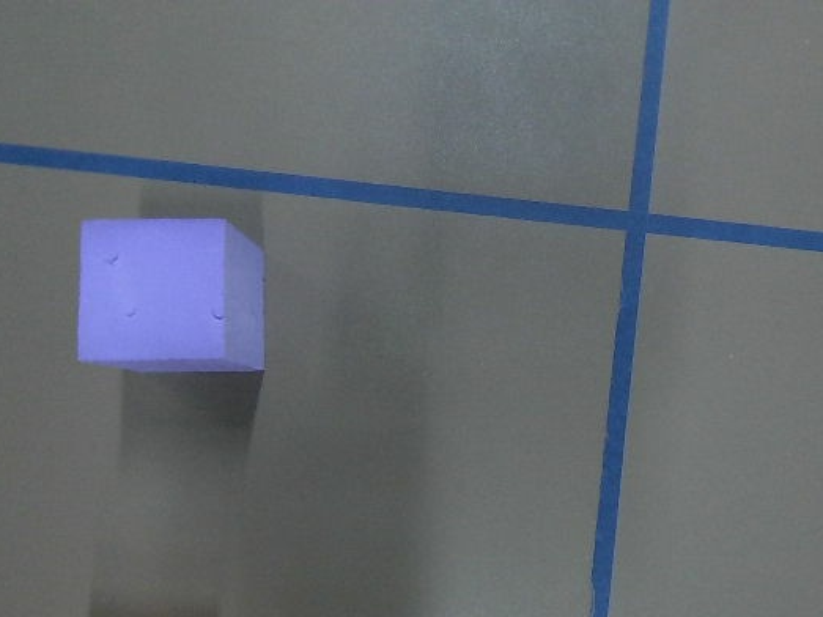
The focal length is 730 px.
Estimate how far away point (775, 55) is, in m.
0.376
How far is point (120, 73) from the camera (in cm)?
37.3
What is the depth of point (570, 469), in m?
0.363
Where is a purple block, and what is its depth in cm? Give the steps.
Pixel: (172, 290)
Edge pixels: (79, 295), (262, 295)
Size in pixels = 262 - 79 = 183 px
True size ≈ 7.9 cm
Distance = focal length × true size / size in pixels = 730 × 7.9 / 183 = 31.5 cm
